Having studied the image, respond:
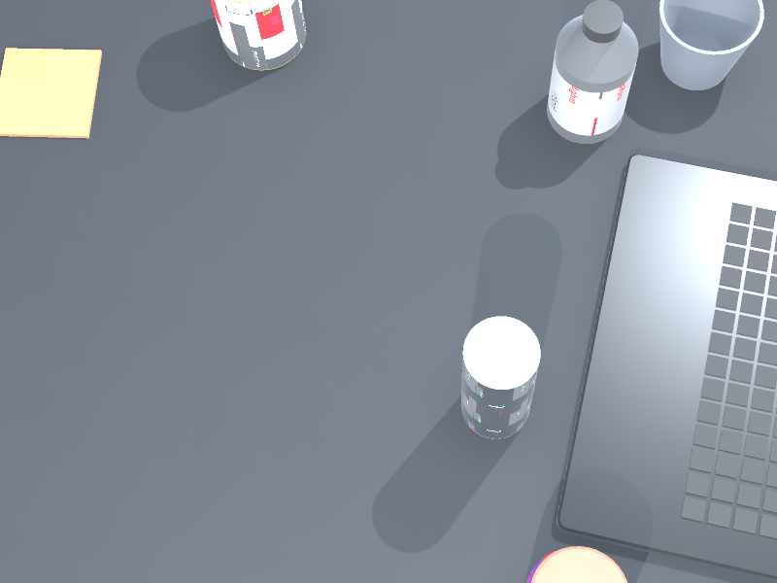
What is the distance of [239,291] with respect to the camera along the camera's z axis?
1.053 m

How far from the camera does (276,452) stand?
1002 mm

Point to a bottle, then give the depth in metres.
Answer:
(591, 74), 0.995 metres

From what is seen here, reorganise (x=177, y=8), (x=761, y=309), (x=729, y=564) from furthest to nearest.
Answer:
(x=177, y=8), (x=761, y=309), (x=729, y=564)

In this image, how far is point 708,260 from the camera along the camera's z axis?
1033 mm

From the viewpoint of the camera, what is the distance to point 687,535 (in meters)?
0.953

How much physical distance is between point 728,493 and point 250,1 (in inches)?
20.83

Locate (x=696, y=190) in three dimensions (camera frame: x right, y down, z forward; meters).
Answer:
(0.251, -0.082, 1.056)

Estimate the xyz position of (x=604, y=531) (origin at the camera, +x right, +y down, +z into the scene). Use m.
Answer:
(0.159, 0.177, 0.957)

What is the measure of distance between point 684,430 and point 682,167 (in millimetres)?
223

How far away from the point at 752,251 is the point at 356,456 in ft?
1.160

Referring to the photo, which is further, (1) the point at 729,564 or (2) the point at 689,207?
(2) the point at 689,207

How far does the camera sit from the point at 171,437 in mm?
1010

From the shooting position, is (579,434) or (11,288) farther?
(11,288)

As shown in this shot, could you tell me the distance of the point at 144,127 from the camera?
111.3cm

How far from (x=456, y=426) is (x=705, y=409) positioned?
18.9 centimetres

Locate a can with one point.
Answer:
(498, 376)

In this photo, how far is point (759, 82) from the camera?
1.104 metres

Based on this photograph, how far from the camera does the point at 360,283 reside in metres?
1.051
